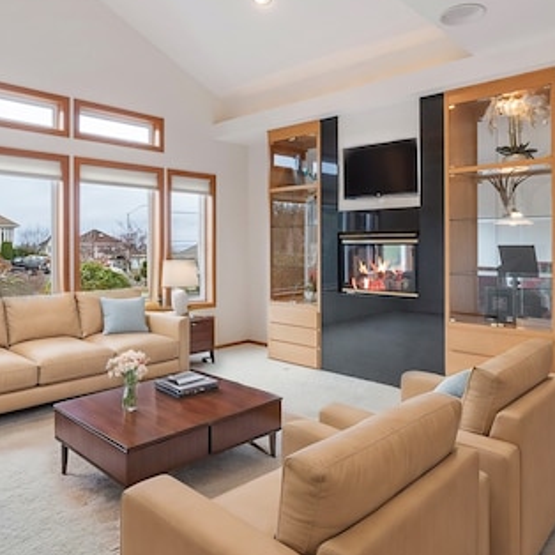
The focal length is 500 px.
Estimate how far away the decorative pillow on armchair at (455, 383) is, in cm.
218.4
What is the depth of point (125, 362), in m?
2.910
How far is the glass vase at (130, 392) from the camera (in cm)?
288.9
